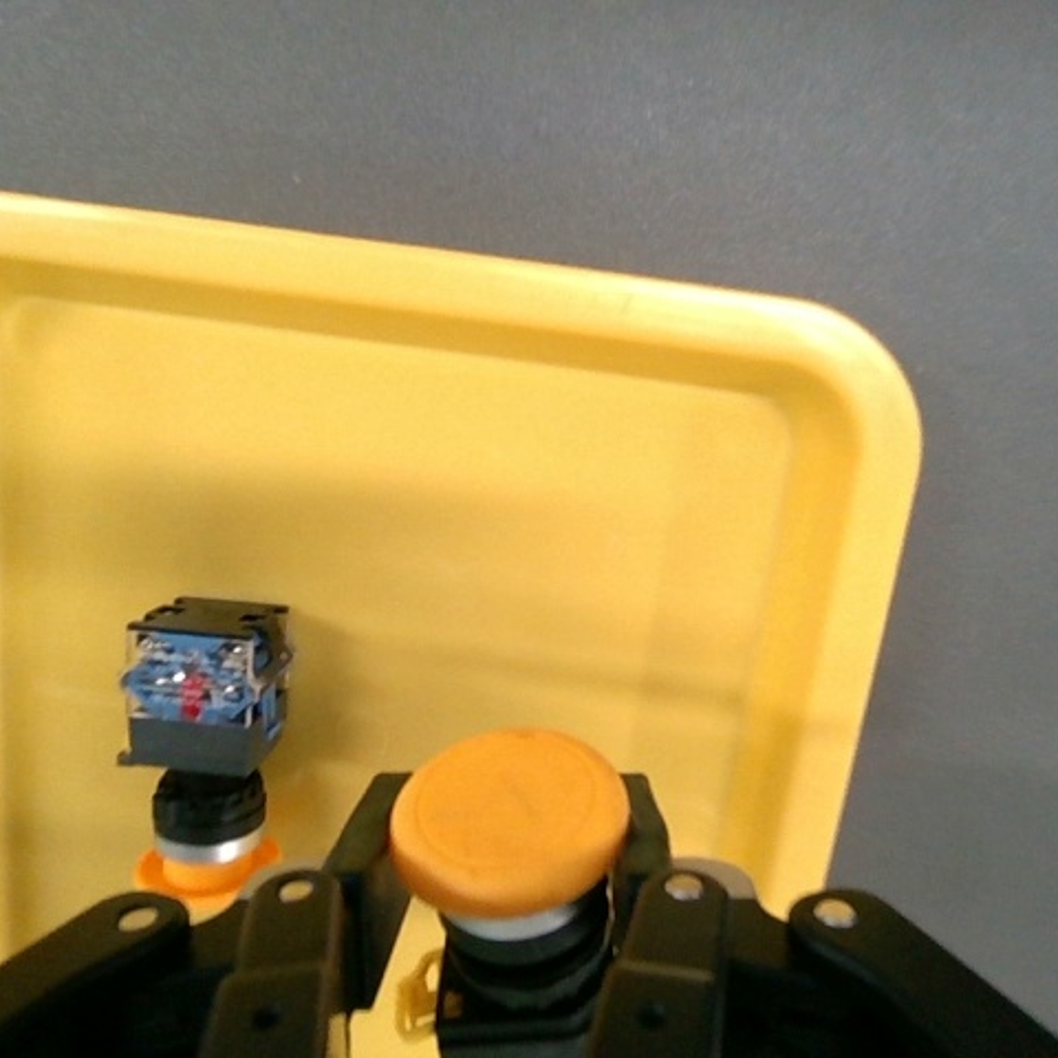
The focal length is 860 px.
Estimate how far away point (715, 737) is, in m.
0.25
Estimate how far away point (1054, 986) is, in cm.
26.8
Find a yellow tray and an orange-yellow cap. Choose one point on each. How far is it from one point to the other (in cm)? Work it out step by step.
Yellow tray: pixel (589, 505), depth: about 23.7 cm
Orange-yellow cap: pixel (510, 825), depth: about 13.0 cm
Difference in the image plane: about 5.5 cm
Depth difference = 23.7 - 13.0 = 10.7 cm
Total distance = sqrt(difference in the image plane^2 + depth difference^2) = sqrt(5.5^2 + 10.7^2) = 12.0 cm
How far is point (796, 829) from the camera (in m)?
0.23
